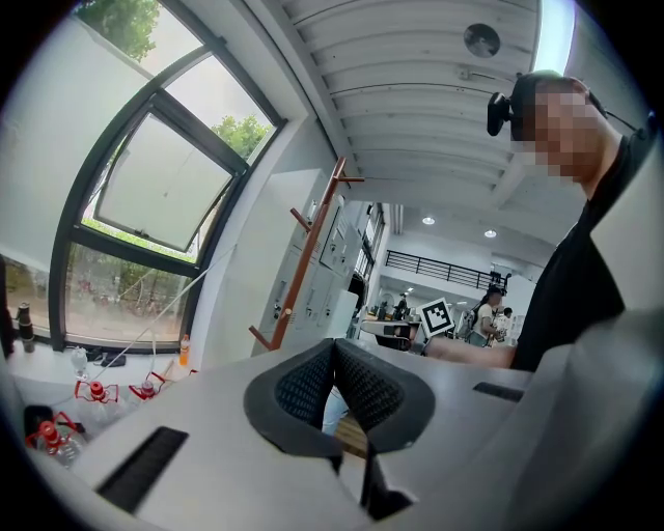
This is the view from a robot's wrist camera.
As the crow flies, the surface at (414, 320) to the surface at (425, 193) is 2.314 metres.
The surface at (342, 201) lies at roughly 1.178 metres from the camera.
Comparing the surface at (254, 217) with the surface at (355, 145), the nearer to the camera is the surface at (254, 217).
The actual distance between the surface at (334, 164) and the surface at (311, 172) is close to 1.169 metres.
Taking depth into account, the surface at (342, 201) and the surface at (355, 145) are 1.178 metres apart.
